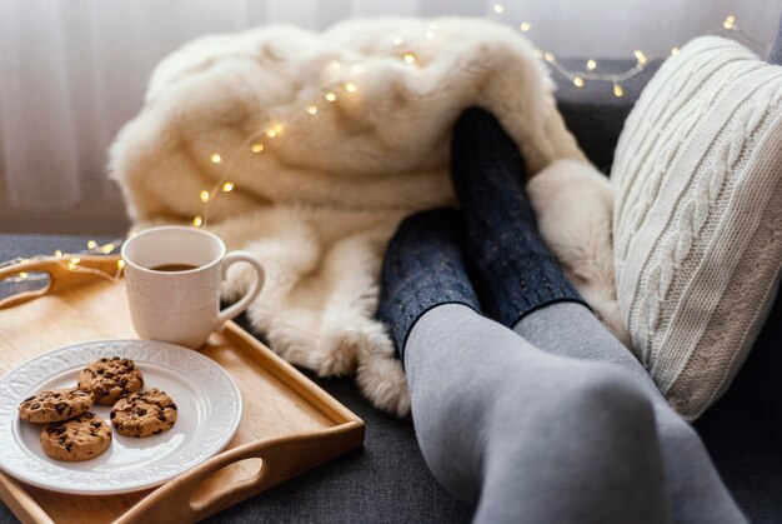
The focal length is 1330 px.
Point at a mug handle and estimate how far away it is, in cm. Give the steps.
Position in the image: (249, 294)
Edge pixels: (221, 328), (250, 254)
Apparent span = sqrt((250 - 221)^2 + (328 - 254)^2) = 79 px
Actual span: about 6.8 cm
Distance from the camera = focal length * actual span / apparent span = 1330 * 6.8 / 79 = 114.5 cm
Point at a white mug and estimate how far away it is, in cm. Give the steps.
Position in the image: (181, 288)
Edge pixels: (125, 268), (251, 302)
Apparent span = sqrt((251 - 125)^2 + (302 - 268)^2) = 131 px
Actual span: about 10.8 cm
Distance from the camera = focal length * actual span / apparent span = 1330 * 10.8 / 131 = 109.6 cm
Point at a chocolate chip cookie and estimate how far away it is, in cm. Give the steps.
Position in the image: (55, 405)
Edge pixels: (19, 412), (91, 398)
Apparent span = sqrt((91 - 19)^2 + (412 - 398)^2) = 73 px
Actual span: about 5.5 cm
Distance from the camera = focal length * actual span / apparent span = 1330 * 5.5 / 73 = 100.2 cm
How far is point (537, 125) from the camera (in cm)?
136.1
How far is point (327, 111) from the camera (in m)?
1.336
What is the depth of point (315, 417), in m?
1.080
